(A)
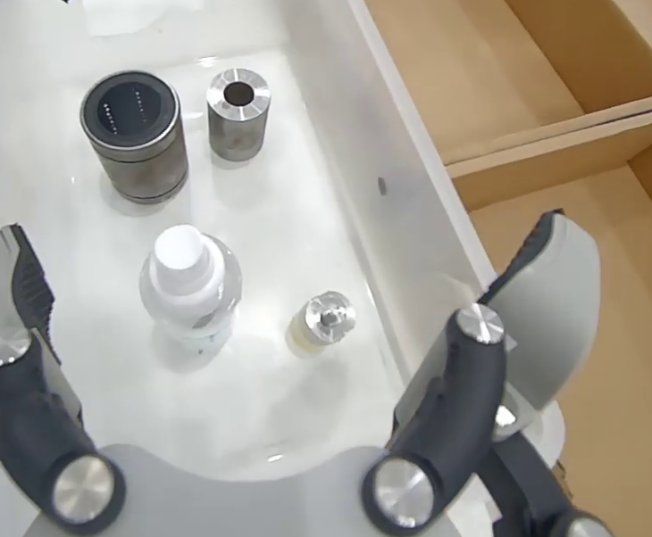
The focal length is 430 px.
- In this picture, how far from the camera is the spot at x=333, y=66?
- 24.8 centimetres
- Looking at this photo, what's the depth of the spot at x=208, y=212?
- 26.4 centimetres
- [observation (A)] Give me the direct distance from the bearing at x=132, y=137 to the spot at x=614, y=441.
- 32.2 centimetres
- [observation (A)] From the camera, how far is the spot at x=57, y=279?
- 23.1 centimetres
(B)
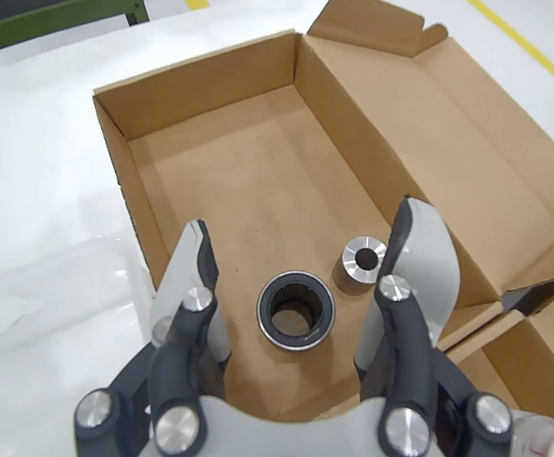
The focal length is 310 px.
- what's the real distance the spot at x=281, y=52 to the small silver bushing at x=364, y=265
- 24.4 centimetres
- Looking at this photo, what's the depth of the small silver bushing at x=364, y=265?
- 24.6 centimetres
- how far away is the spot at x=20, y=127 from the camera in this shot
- 35.4 centimetres
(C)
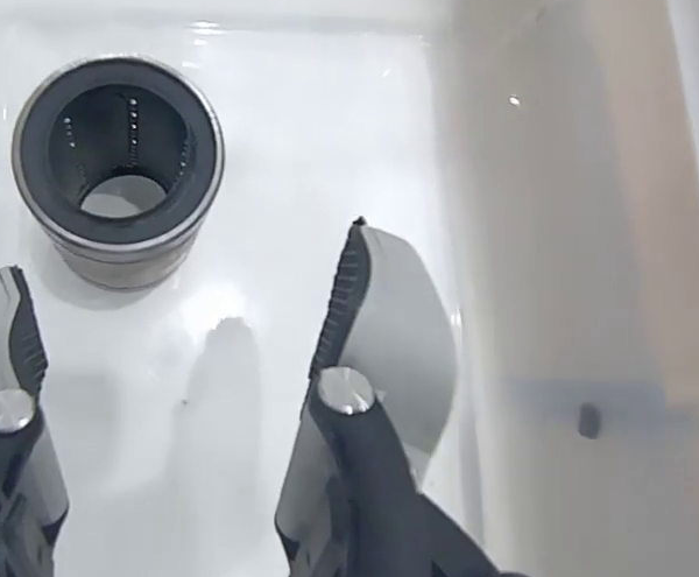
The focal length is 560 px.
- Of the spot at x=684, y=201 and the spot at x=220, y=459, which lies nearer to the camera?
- the spot at x=684, y=201
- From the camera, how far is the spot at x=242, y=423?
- 19.3 centimetres
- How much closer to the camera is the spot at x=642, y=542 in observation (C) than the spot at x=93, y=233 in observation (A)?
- 8.7 centimetres
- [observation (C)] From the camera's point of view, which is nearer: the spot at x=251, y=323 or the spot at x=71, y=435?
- the spot at x=71, y=435
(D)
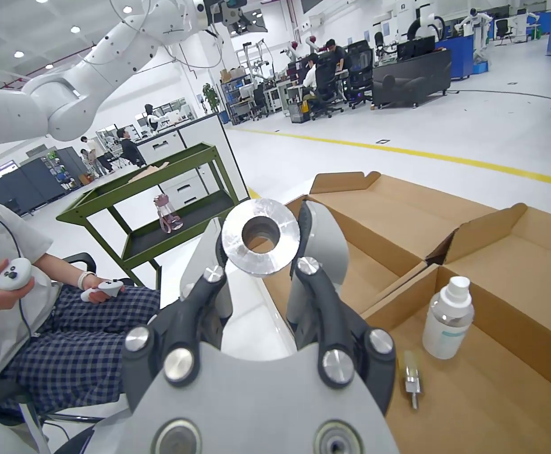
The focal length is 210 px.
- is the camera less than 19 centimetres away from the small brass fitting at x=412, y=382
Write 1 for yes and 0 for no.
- 0
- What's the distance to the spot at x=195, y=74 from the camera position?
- 567.9 centimetres
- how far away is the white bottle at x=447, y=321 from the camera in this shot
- 21.2 centimetres
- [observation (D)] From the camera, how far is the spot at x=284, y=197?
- 71.1 centimetres
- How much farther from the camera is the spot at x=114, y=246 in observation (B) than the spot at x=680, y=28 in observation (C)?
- 4.6 centimetres
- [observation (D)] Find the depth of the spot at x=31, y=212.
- 452.3 centimetres
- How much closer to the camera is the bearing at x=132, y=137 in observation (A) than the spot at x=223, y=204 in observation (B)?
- 11.6 centimetres
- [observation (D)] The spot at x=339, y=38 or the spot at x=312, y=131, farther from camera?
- the spot at x=339, y=38
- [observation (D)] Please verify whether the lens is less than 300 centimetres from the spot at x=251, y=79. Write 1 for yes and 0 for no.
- 0
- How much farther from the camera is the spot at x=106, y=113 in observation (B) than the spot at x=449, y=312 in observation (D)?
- 9.0 centimetres
